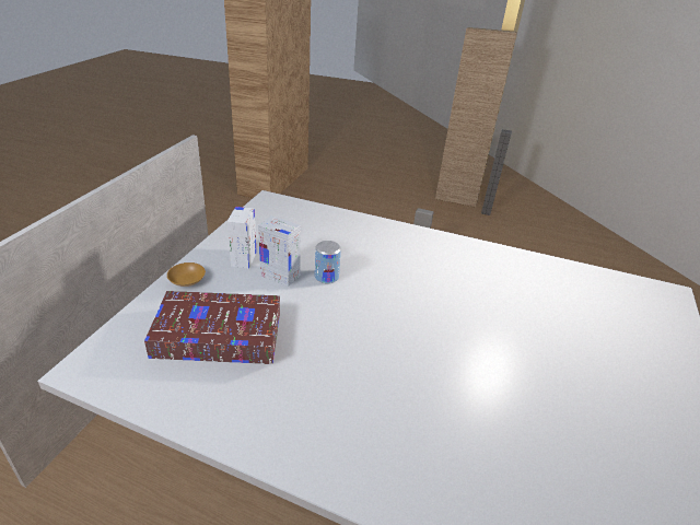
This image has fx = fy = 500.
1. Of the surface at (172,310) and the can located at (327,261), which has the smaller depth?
The surface at (172,310).
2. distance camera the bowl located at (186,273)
Approximately 1.47 m.
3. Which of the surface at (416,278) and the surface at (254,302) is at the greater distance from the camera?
The surface at (416,278).
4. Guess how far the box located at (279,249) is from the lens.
Approximately 1.40 m.
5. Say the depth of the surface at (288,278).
Approximately 1.44 m.
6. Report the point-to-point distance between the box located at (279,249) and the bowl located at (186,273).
Approximately 0.31 m.
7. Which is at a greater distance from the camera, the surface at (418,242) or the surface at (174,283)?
The surface at (418,242).
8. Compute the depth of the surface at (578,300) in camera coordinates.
Approximately 1.50 m.
